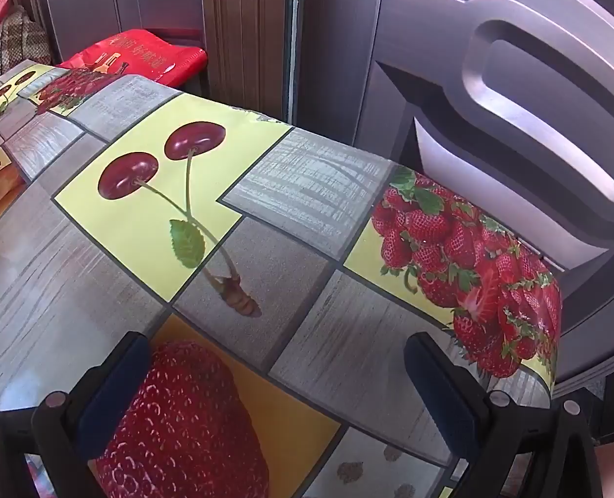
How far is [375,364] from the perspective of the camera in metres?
0.109

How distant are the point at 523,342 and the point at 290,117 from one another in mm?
324

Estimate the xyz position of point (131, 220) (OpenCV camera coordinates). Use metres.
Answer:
(-0.088, -0.015, 0.134)

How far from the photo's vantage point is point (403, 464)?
88mm

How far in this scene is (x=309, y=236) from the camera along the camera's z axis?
13.6cm

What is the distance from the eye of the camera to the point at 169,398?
0.306ft

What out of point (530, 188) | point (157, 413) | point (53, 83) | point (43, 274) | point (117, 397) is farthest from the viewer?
point (530, 188)

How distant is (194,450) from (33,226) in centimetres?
15.7

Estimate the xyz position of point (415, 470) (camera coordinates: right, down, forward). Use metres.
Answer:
(0.043, 0.083, 0.087)

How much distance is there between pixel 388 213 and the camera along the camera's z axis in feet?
0.475

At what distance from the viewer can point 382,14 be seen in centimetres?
27.8

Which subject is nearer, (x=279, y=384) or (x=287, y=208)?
(x=279, y=384)

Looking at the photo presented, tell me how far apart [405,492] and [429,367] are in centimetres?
5.2

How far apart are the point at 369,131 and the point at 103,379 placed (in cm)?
44.3

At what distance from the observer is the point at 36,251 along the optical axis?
0.384 ft

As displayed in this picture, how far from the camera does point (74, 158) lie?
0.157 meters

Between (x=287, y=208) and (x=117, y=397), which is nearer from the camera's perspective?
(x=117, y=397)

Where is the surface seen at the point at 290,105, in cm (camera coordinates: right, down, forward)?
(-1.7, -16.6, 32.4)

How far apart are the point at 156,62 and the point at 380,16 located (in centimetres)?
42.0

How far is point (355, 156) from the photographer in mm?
164

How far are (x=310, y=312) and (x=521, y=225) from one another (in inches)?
16.29

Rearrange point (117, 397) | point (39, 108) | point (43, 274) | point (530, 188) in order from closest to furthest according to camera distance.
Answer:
point (117, 397), point (43, 274), point (39, 108), point (530, 188)

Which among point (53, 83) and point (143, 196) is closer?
point (143, 196)
